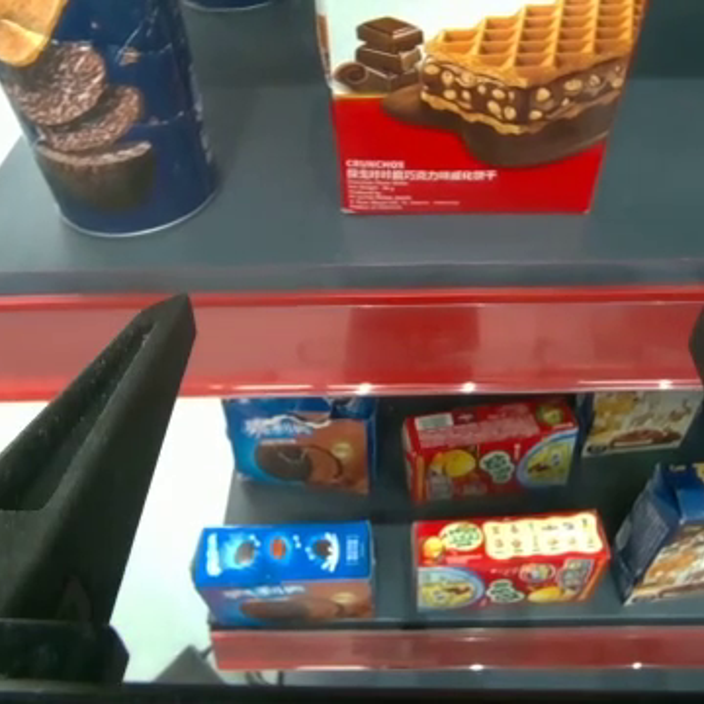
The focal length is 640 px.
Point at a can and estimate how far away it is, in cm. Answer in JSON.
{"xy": [88, 57], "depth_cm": 20.3}
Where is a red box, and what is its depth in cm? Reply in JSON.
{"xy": [519, 558], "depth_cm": 50.0}
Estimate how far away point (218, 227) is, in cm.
25.6
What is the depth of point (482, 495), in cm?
61.8
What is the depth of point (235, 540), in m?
0.507
